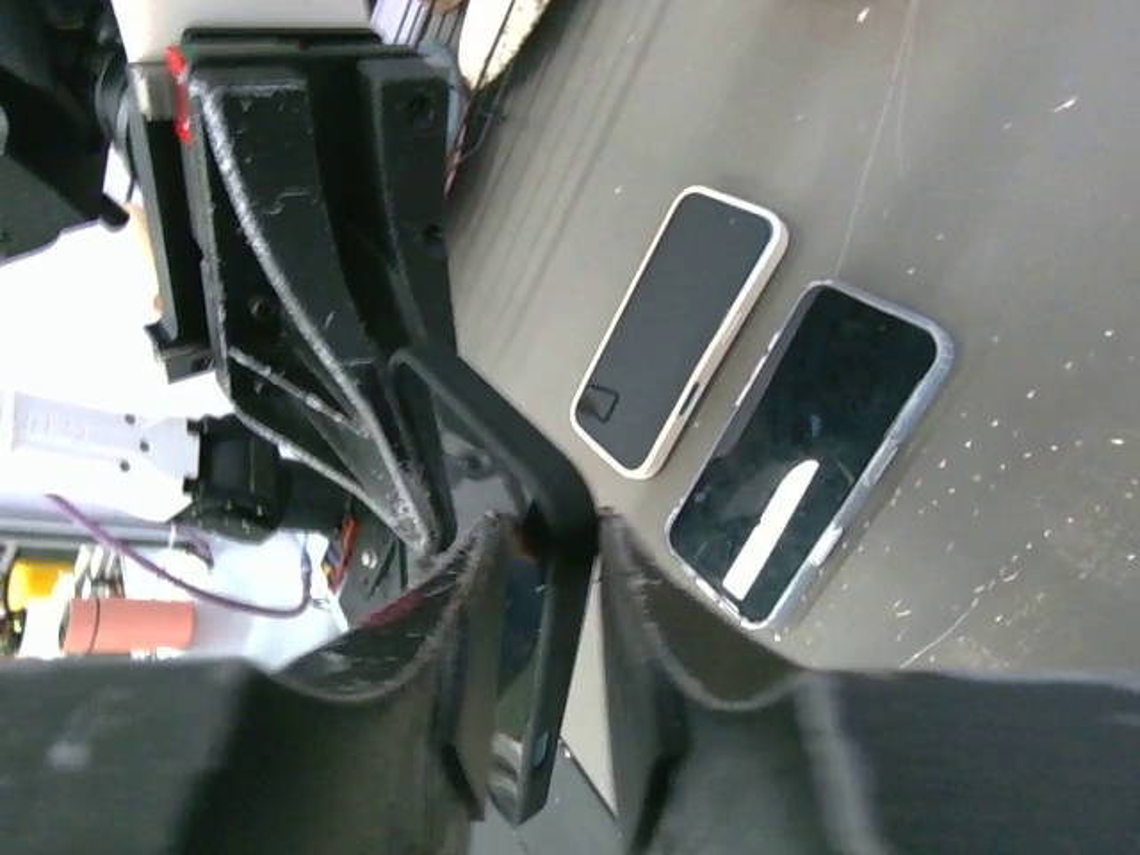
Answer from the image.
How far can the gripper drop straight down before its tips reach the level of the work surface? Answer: 18.7 cm
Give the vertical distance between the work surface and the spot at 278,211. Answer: 23.9 cm
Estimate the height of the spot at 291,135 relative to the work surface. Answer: 24.1 cm
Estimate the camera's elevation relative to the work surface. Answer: 28.8 cm
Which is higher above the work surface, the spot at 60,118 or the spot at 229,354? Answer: the spot at 60,118
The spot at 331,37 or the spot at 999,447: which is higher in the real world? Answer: the spot at 331,37
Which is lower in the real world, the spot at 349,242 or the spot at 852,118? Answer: the spot at 852,118
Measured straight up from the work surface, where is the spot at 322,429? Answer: 20.2 cm
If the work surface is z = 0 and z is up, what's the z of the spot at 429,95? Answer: 21.2 cm
